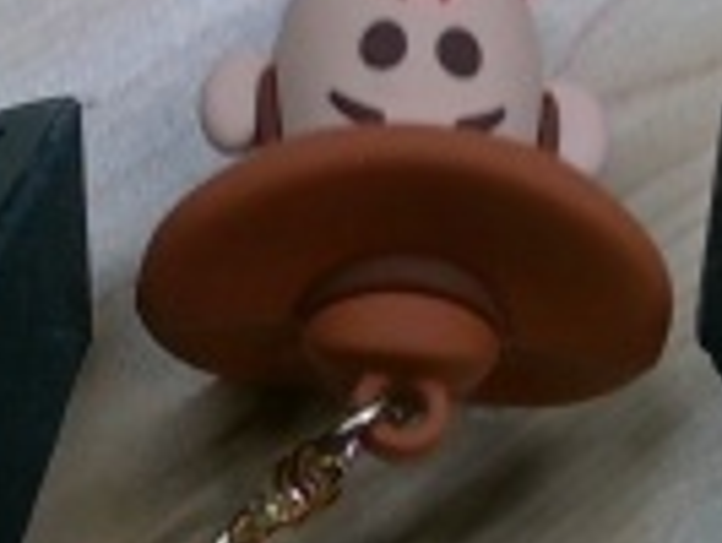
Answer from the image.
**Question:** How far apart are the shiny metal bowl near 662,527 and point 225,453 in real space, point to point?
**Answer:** No shiny metal bowl visible

**Question:** Point to a cartoon figure keychain.
**Answer:** 399,176

